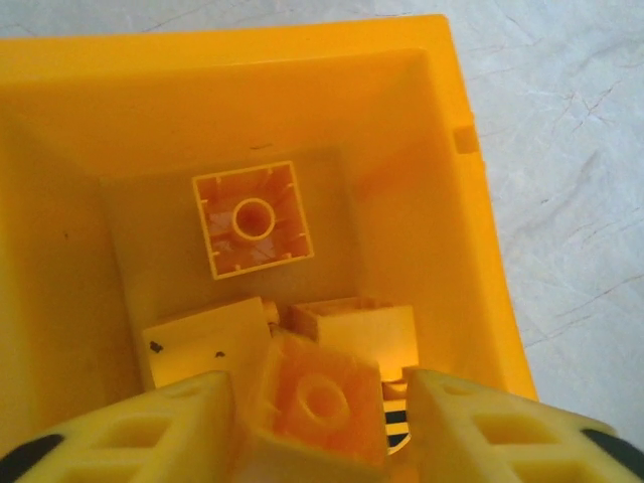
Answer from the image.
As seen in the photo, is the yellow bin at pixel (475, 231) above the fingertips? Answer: Yes
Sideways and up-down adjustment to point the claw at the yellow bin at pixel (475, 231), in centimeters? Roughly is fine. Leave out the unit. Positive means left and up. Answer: [-4, +3]
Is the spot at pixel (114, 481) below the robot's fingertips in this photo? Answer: Yes
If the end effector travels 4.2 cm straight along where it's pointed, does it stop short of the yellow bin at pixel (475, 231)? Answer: No
